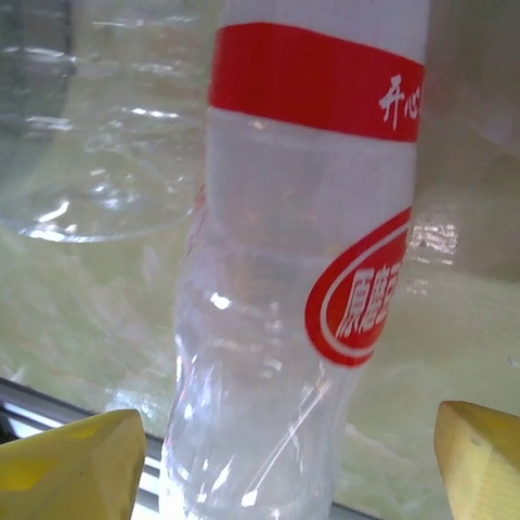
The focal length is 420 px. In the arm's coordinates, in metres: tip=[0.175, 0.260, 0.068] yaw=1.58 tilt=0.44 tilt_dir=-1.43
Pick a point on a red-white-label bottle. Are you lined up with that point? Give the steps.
Red-white-label bottle: pixel (289, 272)
Going straight down, the gripper lands at: (289, 426)
Gap right in the image ≈ -0.001 m
Gap up in the image ≈ 0.038 m
Image right, in the arm's axes = (cos(yaw), sin(yaw)) = (cos(1.58), sin(1.58)) = (-0.009, 1.000)
Image up, in the arm's axes = (-sin(yaw), cos(yaw)) = (-1.000, -0.009)
Move = gap right × image right + gap up × image up = -0.001 × (-0.009, 1.000) + 0.038 × (-1.000, -0.009) = (-0.038, -0.001) m
Target = tip + move = (0.175, 0.260) + (-0.038, -0.001) = (0.137, 0.259) m
Distance to move = √((-0.038)² + (-0.001)²) = 0.038 m
Lined up (within 0.02 m)? 0.038 ≥ 0.02, so no
